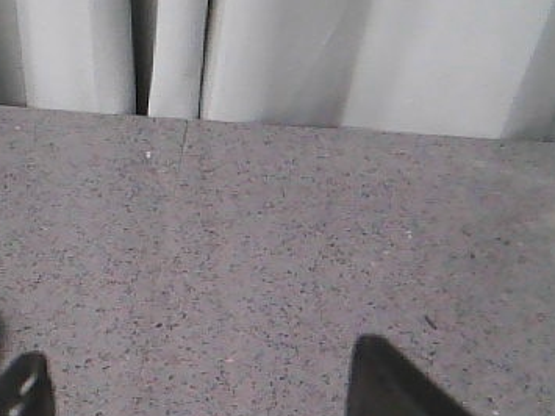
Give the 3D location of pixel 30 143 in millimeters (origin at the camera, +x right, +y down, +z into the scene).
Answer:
(-189, -50, 573)

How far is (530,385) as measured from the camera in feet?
1.483

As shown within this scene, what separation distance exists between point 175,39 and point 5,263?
207mm

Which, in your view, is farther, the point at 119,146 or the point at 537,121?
the point at 537,121

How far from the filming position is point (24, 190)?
0.532 meters

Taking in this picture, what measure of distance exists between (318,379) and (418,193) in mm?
183

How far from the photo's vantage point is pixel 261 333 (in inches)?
18.07

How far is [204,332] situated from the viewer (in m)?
0.456

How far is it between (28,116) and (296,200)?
0.228 meters

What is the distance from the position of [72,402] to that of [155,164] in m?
0.207

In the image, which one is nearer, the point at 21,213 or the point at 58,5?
the point at 21,213

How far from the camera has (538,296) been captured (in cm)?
50.2

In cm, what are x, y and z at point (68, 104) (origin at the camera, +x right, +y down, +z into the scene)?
(-17.1, -8.5, 61.3)

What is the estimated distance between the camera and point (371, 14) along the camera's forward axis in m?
0.596

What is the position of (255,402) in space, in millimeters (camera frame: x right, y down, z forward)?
(-12, 106, 424)

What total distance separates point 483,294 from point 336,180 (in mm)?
132

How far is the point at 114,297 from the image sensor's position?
0.468 metres

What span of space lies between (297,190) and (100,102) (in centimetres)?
17.7

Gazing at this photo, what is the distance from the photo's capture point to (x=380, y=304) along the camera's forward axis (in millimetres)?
486

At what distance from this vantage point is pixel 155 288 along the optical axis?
0.476 m

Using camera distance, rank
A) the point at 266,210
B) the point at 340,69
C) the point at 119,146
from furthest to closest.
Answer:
the point at 340,69, the point at 119,146, the point at 266,210

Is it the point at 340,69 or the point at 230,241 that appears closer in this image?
the point at 230,241

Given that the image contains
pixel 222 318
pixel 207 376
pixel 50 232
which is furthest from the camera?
pixel 50 232
